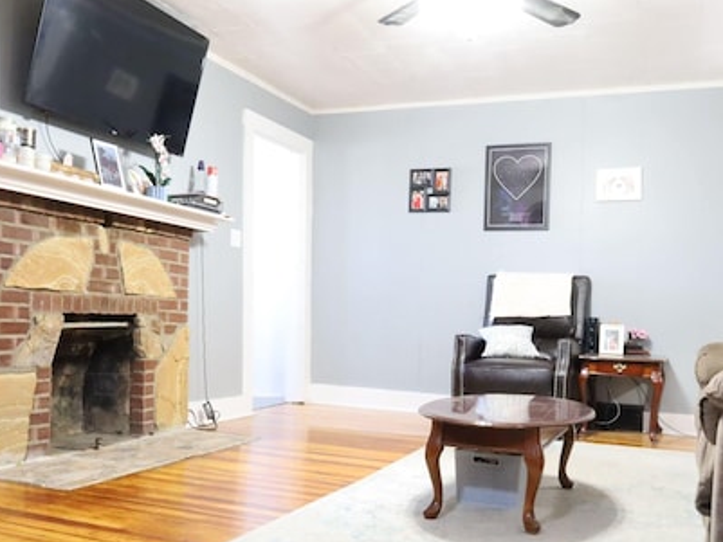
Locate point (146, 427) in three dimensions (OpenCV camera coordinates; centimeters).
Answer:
(-120, 88, 389)

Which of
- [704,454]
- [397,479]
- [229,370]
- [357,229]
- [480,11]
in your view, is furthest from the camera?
[357,229]

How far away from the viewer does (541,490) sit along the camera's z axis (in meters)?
2.87

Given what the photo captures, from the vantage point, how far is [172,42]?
155 inches

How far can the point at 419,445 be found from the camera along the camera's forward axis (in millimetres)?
3891

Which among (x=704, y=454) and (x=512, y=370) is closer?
(x=704, y=454)

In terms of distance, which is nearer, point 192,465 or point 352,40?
point 192,465

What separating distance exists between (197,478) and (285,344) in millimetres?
2852

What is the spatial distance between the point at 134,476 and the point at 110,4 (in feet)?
7.35

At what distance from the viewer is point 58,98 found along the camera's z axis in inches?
133

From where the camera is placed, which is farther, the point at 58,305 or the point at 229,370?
the point at 229,370

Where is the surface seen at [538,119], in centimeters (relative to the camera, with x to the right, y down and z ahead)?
(131, -112, 529)

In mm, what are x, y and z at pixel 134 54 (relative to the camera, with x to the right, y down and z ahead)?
(-1179, -1119, 3728)

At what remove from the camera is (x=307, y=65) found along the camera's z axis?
480cm

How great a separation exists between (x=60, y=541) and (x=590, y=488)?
2.06 metres

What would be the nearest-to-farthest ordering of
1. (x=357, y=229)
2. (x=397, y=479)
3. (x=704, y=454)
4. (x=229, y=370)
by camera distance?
(x=704, y=454) < (x=397, y=479) < (x=229, y=370) < (x=357, y=229)

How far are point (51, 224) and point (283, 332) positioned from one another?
9.10 ft

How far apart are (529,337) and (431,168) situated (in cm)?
163

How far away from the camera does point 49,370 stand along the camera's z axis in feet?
10.9

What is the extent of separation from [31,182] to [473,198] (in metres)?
3.27

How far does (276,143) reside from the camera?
17.7 feet

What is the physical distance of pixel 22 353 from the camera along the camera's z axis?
3.20m

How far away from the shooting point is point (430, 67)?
4744 mm
